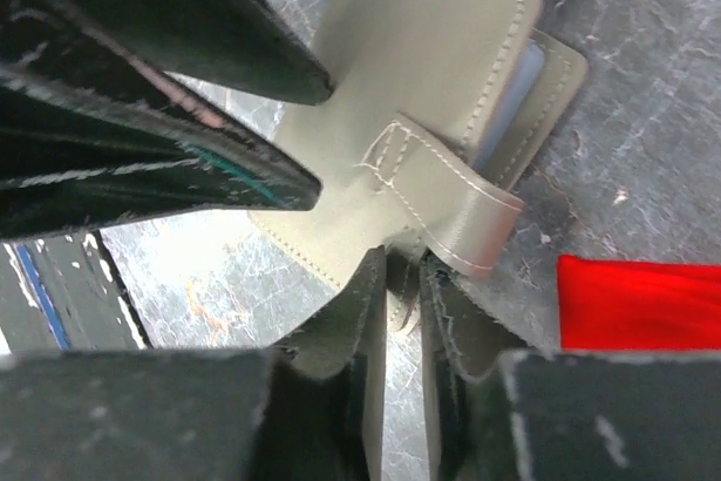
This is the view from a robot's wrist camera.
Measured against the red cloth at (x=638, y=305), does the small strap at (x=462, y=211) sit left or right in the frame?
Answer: left
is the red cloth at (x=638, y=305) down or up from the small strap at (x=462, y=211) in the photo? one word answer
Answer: down
